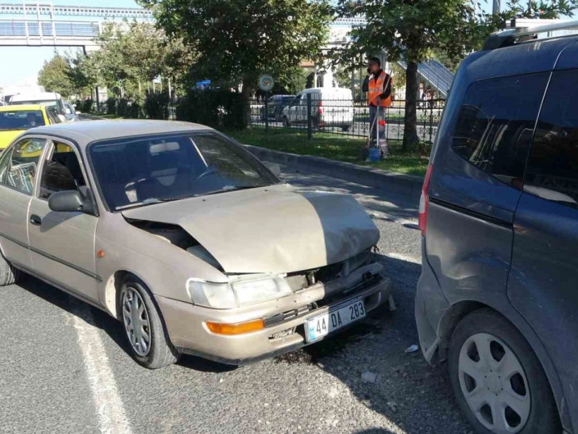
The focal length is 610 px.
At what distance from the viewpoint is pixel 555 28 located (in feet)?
9.36

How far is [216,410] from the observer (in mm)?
3514

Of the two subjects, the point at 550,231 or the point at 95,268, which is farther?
the point at 95,268

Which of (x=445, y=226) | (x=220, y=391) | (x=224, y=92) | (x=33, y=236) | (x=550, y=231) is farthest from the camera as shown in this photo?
(x=224, y=92)

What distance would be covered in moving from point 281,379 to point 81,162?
220 centimetres

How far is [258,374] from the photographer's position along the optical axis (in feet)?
12.8

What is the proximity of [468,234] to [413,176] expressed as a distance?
7538mm

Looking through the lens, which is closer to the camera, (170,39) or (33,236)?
(33,236)

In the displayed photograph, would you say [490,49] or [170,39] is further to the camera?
[170,39]

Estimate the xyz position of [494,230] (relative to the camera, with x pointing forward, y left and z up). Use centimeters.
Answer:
(275, -94, -6)

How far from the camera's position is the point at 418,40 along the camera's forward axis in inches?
479

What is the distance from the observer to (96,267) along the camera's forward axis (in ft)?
13.9

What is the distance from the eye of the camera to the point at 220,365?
4.07m

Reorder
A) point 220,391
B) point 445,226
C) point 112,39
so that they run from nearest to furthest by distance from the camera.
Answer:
point 445,226 → point 220,391 → point 112,39

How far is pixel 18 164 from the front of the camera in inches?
222

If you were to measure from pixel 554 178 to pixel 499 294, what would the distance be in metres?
0.57

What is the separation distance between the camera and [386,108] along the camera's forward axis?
1289 cm

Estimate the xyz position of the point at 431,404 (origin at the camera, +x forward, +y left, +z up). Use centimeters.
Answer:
(338, -79, -105)

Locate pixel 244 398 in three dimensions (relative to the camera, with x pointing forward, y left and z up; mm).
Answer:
(3626, 260, -1071)

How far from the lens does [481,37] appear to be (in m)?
11.7

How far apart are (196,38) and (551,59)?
21013 millimetres

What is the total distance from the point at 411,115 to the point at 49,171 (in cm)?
958

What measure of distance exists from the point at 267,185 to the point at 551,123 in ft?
9.06
